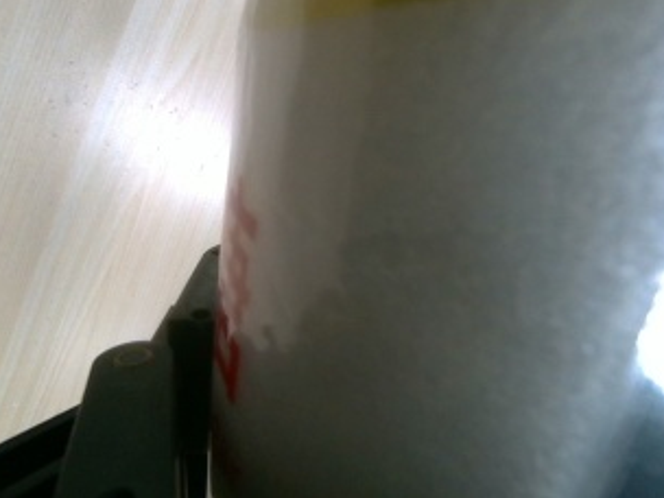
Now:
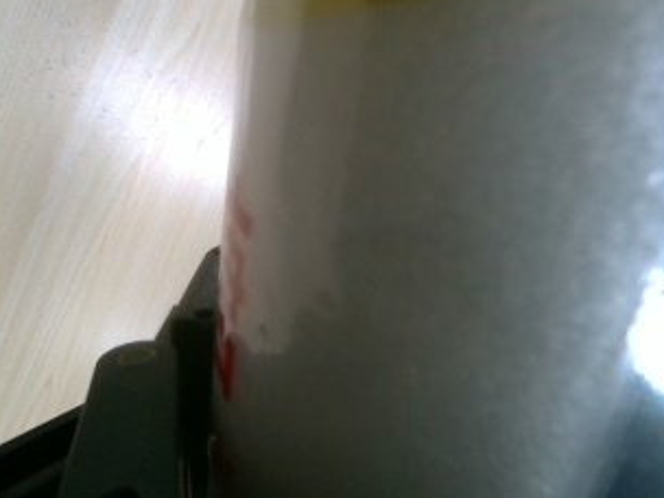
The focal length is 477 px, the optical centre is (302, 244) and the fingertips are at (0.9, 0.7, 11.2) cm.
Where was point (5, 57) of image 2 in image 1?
[9, 100]
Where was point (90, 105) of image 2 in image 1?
[93, 141]
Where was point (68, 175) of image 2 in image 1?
[73, 210]
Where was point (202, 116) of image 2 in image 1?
[202, 142]
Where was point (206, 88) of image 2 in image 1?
[206, 115]
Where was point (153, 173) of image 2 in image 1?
[156, 202]
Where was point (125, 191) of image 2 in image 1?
[128, 221]
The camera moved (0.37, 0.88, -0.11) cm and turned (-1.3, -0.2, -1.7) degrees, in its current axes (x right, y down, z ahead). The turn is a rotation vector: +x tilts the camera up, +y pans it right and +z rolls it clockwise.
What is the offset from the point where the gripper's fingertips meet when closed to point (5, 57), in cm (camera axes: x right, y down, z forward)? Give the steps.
In image 1: (9, 100)
Lens distortion: small
With the camera's turn undone = (9, 100) rotated by (1.3, 0.2, 1.7) degrees = (14, 80)
Parallax in y = 80 - 57 = 23 px
Pixels from centre = 80 - 244 = -164 px
Depth = (focal length * move down - pixels from centre * move ahead) / parallax = (477 * 0.88 - (-164) * (-0.11)) / 23 = (419.76 - 18.04) / 23 = 401.72 / 23 = 17.5 cm
Right of the camera = (x - centre x) * depth / focal length = (5 - 302) * 17.5 / 477 = -10.9 cm
Down from the camera = (y - centre y) * depth / focal length = (57 - 244) * 17.5 / 477 = -6.9 cm
From the fingertips = (right, down, depth) - fingertips = (-10.9, -6.9, 17.5) - (0.9, 0.7, 11.2) = (-11.8, -7.6, 6.3) cm
Would closing now pinch that exact spot? no
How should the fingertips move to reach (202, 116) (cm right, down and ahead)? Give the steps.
In image 1: (202, 142)
Lens distortion: small
With the camera's turn undone = (202, 142) rotated by (1.3, 0.2, 1.7) degrees = (206, 128)
Parallax in y = 128 - 116 = 12 px
Pixels from centre = 128 - 244 = -116 px
Depth = (focal length * move down - pixels from centre * move ahead) / parallax = (477 * 0.88 - (-116) * (-0.11)) / 12 = (419.76 - 12.76) / 12 = 407 / 12 = 33.9 cm
Right of the camera = (x - centre x) * depth / focal length = (202 - 302) * 33.9 / 477 = -7.1 cm
Down from the camera = (y - centre y) * depth / focal length = (116 - 244) * 33.9 / 477 = -9.1 cm
From the fingertips = (right, down, depth) - fingertips = (-7.1, -9.1, 33.9) - (0.9, 0.7, 11.2) = (-8.0, -9.8, 22.7) cm
Would closing now pinch that exact spot? no
